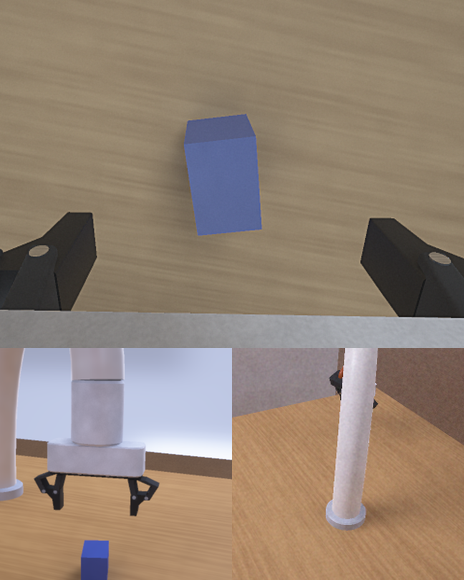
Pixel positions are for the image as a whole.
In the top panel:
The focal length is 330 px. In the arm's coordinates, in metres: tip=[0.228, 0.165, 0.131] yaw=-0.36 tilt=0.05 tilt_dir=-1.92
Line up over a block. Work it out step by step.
Block: at (223, 174)
Where the gripper would land: (222, 173)
Offset right in the picture ≈ 0.000 m
Offset up in the picture ≈ 0.000 m
Picture right, in the arm's axes = (cos(yaw), sin(yaw)) = (cos(-0.36), sin(-0.36)) = (0.936, -0.352)
Picture up, in the arm's axes = (-sin(yaw), cos(yaw)) = (0.352, 0.936)
Move = offset right × picture right + offset up × picture up = 0.000 × (0.936, -0.352) + 0.000 × (0.352, 0.936) = (0.000, 0.000) m
Target = tip + move = (0.228, 0.165) + (0.000, 0.000) = (0.228, 0.165) m
Distance to move = √(0.000² + 0.000²) = 0.000 m
Lined up before moving (within 0.02 m)? 0.000 < 0.02, so yes
